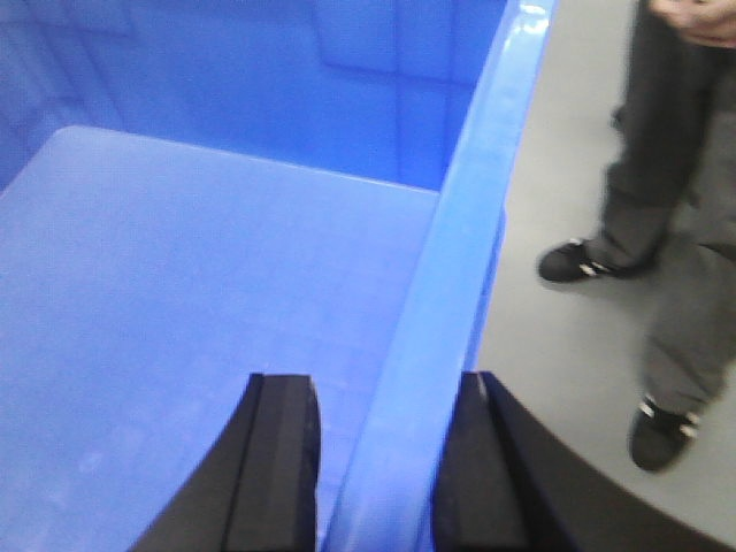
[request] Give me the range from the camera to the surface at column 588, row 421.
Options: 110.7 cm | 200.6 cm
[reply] 110.7 cm
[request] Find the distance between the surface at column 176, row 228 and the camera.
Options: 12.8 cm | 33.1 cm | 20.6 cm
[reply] 33.1 cm
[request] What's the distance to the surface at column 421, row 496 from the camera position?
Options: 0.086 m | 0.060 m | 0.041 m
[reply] 0.086 m
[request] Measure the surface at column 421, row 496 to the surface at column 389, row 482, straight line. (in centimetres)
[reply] 0.7 cm.
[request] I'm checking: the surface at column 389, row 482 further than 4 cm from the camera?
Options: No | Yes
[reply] Yes
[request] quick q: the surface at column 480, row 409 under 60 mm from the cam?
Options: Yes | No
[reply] No
